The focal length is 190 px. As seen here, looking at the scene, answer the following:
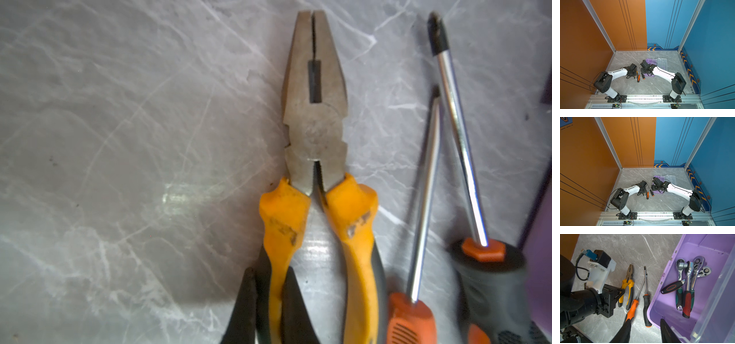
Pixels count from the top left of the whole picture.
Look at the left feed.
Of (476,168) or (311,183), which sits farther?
(476,168)

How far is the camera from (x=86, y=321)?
9.5 centimetres

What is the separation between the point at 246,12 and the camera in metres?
0.08

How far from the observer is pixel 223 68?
0.270 feet

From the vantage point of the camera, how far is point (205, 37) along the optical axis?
0.08 m

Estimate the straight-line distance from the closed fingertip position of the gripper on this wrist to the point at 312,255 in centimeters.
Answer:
2.5

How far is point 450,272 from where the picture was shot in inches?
4.23

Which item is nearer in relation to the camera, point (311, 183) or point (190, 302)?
point (311, 183)

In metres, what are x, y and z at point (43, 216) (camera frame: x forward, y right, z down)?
(0.086, -0.101, 0.020)

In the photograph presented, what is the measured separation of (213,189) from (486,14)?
0.477 feet

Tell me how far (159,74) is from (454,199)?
0.15 meters

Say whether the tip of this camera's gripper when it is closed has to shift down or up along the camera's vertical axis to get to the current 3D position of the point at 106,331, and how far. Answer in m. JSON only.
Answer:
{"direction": "down", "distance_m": 0.026}

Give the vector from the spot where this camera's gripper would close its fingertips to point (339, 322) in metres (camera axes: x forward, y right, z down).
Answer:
(0.012, 0.039, 0.028)

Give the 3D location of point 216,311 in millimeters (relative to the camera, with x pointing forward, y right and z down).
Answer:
(100, -28, 70)

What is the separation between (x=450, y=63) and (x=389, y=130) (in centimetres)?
3.2

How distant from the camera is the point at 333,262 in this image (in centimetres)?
10.0

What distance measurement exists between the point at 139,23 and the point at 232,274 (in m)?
0.11

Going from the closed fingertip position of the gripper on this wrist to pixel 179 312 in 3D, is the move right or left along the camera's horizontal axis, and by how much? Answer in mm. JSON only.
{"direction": "left", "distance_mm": 45}

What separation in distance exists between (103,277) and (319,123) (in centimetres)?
12.0

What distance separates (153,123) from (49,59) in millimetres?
44

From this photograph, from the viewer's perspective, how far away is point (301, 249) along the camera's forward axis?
98 millimetres

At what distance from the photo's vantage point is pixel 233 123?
0.09m

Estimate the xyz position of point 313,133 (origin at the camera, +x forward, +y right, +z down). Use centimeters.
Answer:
(7.4, 1.7, -1.2)

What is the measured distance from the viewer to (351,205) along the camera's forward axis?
0.249 feet
